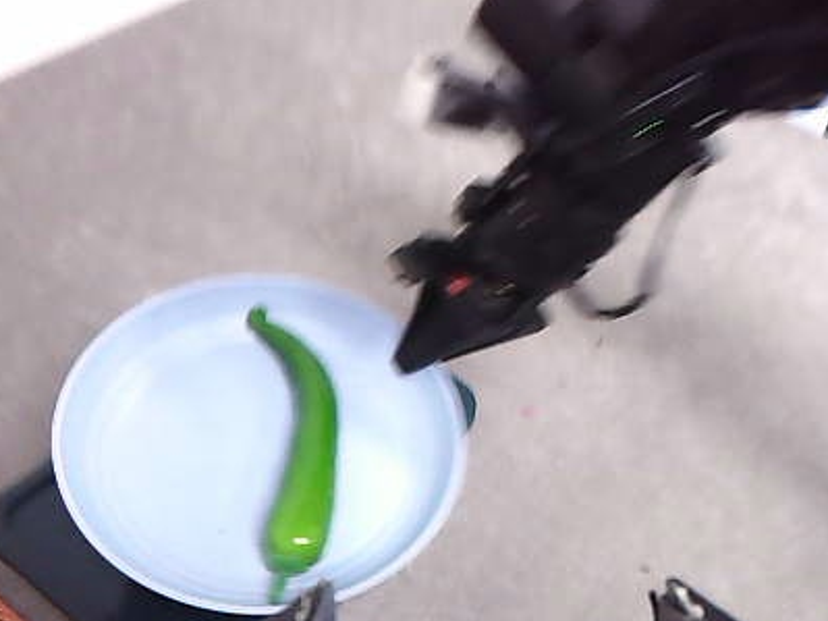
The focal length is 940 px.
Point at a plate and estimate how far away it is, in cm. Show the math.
Position in the image: (177, 406)
Edges: (52, 445), (463, 445)
Apparent size = 463 - 52 = 411 px
Physical size ≈ 20.5 cm
Distance = focal length · physical size / apparent size = 940 · 20.5 / 411 = 46.9 cm
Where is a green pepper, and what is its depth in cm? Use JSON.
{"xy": [301, 509], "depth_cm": 47.6}
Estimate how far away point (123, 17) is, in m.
0.86
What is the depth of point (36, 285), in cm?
64.5
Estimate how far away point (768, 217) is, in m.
0.80
